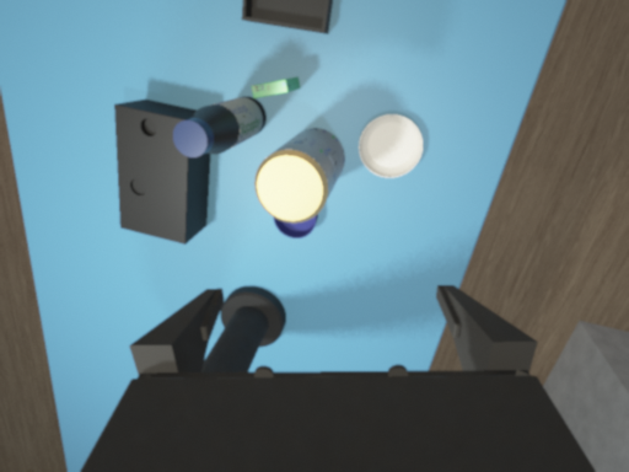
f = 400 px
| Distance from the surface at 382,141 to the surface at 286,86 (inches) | 4.7 inches |
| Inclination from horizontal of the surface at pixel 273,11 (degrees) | 0° |
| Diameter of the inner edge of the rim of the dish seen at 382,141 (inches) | 2.5 inches |
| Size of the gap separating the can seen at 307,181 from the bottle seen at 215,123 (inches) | 1.4 inches |
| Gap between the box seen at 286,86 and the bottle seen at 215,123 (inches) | 0.5 inches |
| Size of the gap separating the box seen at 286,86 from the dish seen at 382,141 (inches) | 3.2 inches |
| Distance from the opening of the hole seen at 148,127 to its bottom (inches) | 0.3 inches |
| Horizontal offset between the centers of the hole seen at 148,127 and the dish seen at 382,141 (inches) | 9.8 inches |
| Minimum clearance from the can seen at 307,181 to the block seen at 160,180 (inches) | 3.7 inches |
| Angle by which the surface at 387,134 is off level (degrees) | 0° |
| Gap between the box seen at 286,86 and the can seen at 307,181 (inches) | 1.7 inches |
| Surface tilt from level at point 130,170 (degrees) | 0° |
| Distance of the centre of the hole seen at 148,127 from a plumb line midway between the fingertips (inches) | 9.2 inches |
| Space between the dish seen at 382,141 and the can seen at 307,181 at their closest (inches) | 0.7 inches |
